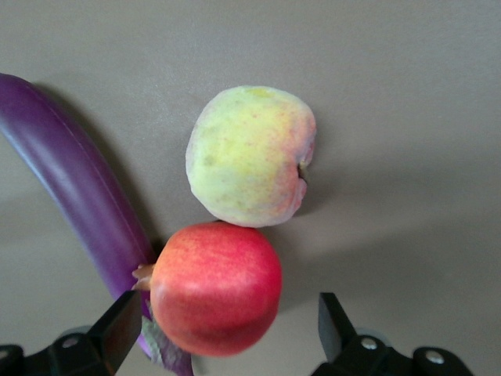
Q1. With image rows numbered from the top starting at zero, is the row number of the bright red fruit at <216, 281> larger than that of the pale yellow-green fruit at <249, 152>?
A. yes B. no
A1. A

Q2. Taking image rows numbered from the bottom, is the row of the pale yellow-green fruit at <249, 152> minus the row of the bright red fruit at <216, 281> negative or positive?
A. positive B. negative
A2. A

